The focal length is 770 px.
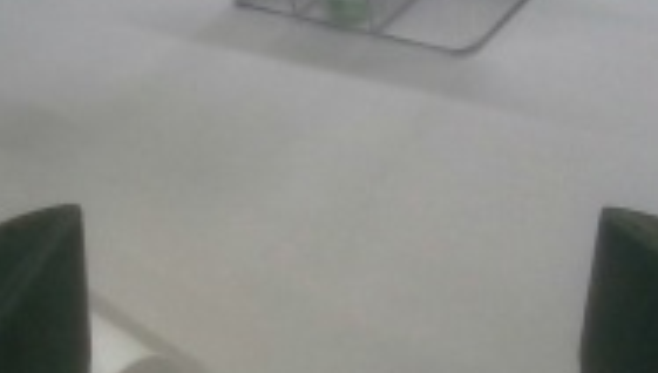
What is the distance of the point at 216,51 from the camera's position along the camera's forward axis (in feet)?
1.078

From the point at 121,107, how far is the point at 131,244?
0.274ft

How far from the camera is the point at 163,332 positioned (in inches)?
8.63

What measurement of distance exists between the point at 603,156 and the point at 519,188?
27 mm

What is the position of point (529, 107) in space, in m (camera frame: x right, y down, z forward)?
(0.066, -0.026, 0.261)

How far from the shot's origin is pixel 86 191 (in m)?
0.275

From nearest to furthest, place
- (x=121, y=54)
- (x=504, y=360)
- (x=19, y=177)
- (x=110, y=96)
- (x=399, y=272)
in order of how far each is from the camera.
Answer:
(x=504, y=360)
(x=399, y=272)
(x=19, y=177)
(x=110, y=96)
(x=121, y=54)

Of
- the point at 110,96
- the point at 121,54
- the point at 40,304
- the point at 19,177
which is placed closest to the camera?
the point at 40,304

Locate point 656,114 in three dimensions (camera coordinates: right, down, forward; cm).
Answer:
(10.1, -2.2, 24.7)

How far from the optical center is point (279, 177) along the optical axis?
26.0 cm

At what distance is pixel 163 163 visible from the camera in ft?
0.912

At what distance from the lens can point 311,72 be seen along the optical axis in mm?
302

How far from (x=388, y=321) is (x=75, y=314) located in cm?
13.0

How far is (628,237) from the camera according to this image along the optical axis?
91 millimetres

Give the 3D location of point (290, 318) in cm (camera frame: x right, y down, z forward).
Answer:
(-1.1, 3.7, 21.4)

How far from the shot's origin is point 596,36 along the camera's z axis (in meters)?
0.282

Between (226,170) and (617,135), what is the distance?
12.7 cm

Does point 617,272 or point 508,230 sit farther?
point 508,230

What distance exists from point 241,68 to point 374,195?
10.2 cm

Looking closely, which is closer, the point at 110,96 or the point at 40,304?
the point at 40,304

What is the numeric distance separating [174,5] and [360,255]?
0.646ft

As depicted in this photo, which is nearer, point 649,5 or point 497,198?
point 497,198

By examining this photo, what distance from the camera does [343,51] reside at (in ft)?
1.013
